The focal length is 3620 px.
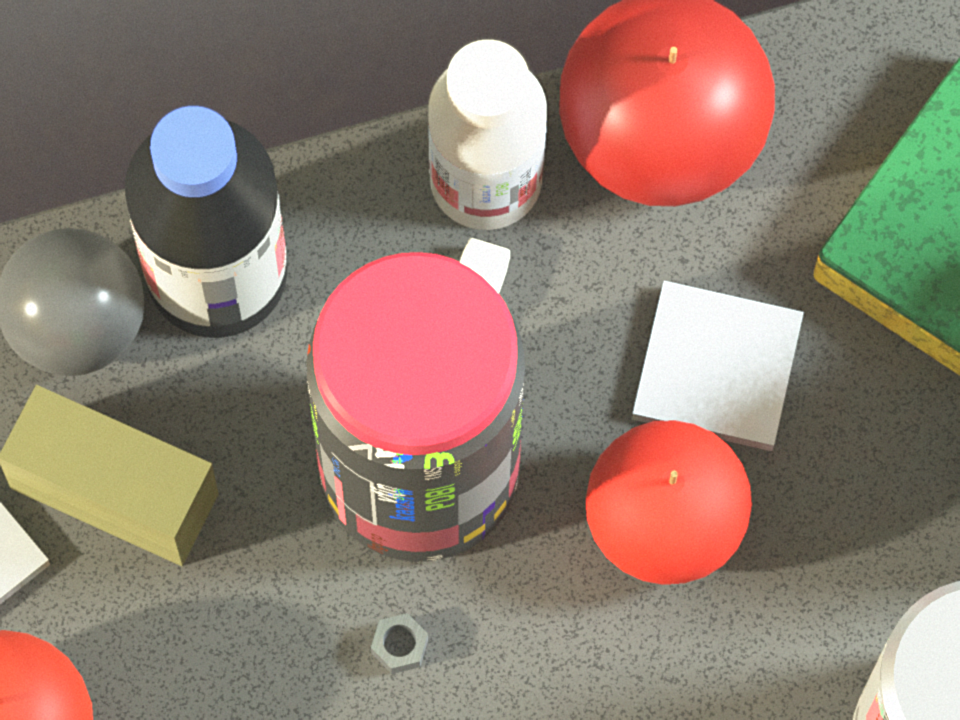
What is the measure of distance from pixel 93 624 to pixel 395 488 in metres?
0.160

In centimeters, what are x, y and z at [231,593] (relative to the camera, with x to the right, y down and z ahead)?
(-9.5, 8.9, 138.6)

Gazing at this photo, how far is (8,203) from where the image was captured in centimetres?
209.0

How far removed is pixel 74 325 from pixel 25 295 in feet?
0.072

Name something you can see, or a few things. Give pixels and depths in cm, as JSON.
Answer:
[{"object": "nut", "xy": [394, 626], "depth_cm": 137.4}, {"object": "block", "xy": [109, 475], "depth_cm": 135.6}]

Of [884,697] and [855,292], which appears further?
[855,292]

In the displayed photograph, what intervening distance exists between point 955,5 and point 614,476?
0.854 feet

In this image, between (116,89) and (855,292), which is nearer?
(855,292)

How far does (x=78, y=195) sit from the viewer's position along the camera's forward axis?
211.0cm

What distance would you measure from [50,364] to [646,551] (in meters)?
0.238

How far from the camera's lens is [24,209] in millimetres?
2105

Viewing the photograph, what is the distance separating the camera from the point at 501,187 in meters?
1.388

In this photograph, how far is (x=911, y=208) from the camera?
1405 mm

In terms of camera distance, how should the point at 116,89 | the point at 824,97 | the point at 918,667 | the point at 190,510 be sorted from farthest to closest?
the point at 116,89 → the point at 824,97 → the point at 190,510 → the point at 918,667

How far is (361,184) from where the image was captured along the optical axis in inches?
56.59

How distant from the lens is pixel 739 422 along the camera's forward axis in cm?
140.0

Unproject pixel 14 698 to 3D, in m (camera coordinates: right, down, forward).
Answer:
(-0.168, 0.122, 1.309)

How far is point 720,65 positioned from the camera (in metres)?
1.374
